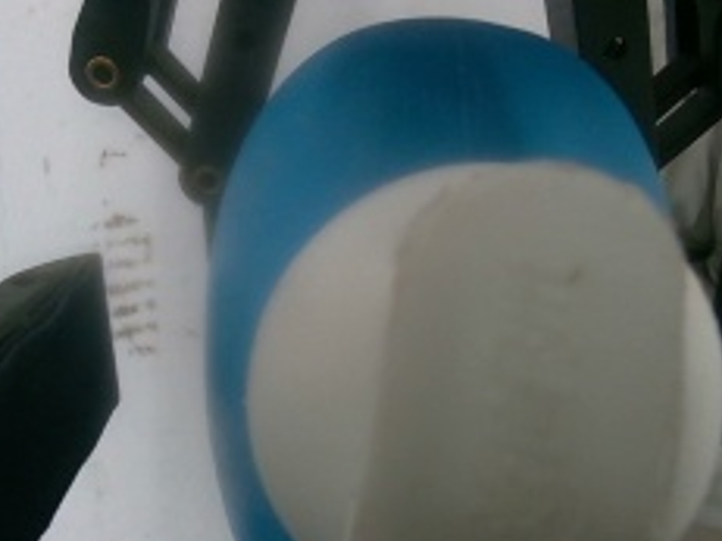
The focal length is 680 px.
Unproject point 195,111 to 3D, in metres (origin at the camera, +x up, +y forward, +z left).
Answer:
(0.022, 0.093, 0.023)

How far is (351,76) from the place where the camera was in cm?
6.7

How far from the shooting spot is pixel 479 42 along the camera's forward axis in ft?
0.217

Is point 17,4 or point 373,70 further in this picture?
point 17,4

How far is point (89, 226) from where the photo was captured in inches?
13.43

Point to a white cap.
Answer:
[489, 404]

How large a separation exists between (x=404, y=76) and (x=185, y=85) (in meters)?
0.044

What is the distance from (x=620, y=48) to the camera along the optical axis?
8.8cm

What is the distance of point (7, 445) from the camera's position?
79 mm

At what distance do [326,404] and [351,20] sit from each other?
0.320m

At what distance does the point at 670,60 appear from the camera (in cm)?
9.9

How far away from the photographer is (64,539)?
0.350 metres

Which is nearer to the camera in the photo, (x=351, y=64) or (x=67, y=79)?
(x=351, y=64)

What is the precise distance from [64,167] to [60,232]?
0.034 meters

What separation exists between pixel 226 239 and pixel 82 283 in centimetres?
4.8

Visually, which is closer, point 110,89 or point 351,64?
point 351,64

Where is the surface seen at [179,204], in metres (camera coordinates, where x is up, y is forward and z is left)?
(0.033, 0.339, 0.092)

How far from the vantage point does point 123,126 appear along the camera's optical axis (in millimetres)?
337
